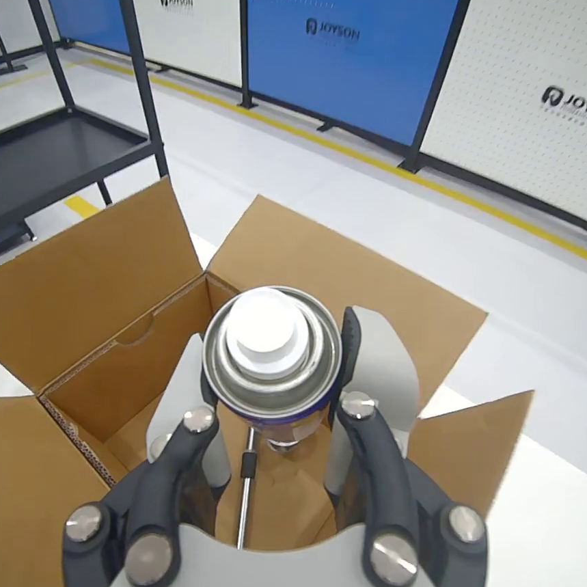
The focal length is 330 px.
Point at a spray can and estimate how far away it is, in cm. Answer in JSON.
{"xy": [274, 346], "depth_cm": 8.4}
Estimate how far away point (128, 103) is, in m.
2.504
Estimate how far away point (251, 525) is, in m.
0.395
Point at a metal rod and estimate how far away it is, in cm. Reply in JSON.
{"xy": [247, 501], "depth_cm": 40.0}
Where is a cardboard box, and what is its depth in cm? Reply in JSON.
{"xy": [95, 316], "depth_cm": 33.7}
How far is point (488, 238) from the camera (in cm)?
176.2
